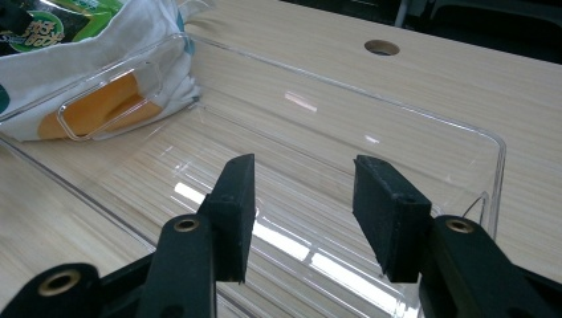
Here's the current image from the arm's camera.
Quick one: depth of point (121, 249)?
approx. 197mm

What's the distance to point (119, 162) from the camera position?
approx. 251mm

So how far away from us is point (47, 31) in this picture?
approx. 286mm

Point (100, 188) and point (414, 78): which is further from the camera?
point (414, 78)

Estimate the real-world distance between point (526, 92) and point (187, 194).
approx. 395mm

Quick one: depth of point (526, 92)?
approx. 337mm

